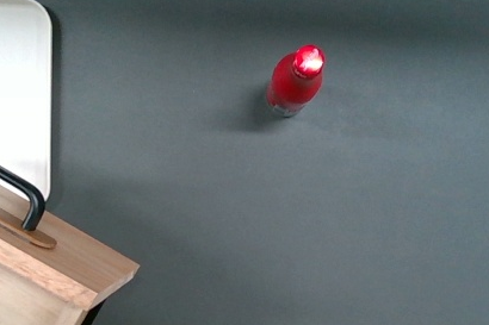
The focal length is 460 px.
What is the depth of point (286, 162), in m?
0.607
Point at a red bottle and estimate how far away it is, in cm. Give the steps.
Pixel: (296, 79)
Endpoints: (279, 61), (313, 96)
Size in the image = √((313 − 279)² + (96 − 61)²) = 49 px
True size ≈ 5.0 cm
Depth = focal length × true size ÷ size in the image = 460 × 5.0 ÷ 49 = 46.9 cm
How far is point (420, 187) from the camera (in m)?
0.612
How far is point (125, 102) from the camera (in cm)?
59.8
